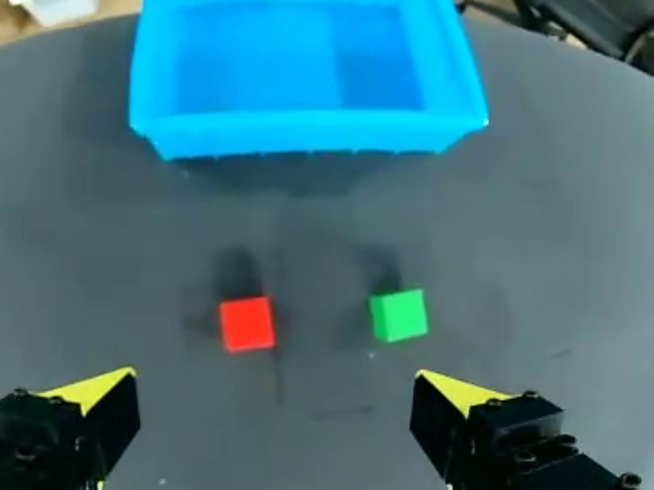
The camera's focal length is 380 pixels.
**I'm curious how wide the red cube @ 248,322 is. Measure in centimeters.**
3.2

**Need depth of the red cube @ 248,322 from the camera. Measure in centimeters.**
23.0

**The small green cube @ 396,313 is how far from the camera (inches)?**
9.3

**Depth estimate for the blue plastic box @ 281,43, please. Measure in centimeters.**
28.8

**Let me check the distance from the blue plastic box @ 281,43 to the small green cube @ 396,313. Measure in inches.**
9.0

